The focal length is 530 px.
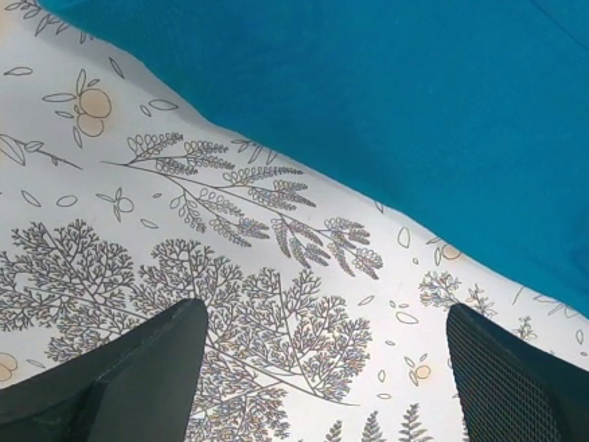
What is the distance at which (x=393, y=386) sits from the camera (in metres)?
0.238

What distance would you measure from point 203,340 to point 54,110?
0.093 m

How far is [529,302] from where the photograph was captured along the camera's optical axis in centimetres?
22.6

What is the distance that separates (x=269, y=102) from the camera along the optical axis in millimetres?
171

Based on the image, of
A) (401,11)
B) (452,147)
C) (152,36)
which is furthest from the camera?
(452,147)

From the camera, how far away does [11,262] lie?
20.1cm

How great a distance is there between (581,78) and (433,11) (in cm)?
5.8

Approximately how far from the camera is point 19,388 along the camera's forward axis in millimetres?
86

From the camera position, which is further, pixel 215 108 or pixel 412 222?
pixel 412 222

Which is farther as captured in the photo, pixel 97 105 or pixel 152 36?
pixel 97 105

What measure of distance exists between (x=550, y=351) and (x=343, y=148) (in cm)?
14.5

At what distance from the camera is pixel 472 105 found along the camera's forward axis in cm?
18.2

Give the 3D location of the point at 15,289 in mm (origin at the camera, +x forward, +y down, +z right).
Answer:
(205, 26, -106)

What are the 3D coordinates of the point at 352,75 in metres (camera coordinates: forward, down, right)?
(0.175, -0.047, 0.019)

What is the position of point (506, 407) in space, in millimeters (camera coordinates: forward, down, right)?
(94, 35, 39)

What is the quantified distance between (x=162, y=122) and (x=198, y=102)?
0.024 metres

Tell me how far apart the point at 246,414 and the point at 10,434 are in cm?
18.8

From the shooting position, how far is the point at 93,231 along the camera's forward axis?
19.8cm

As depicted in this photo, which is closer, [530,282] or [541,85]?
[541,85]

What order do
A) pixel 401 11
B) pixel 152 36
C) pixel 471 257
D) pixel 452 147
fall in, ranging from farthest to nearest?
pixel 471 257, pixel 452 147, pixel 401 11, pixel 152 36

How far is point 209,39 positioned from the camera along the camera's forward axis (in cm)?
15.6

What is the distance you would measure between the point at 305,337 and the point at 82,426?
0.151 metres

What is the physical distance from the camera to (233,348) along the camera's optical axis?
0.223 meters
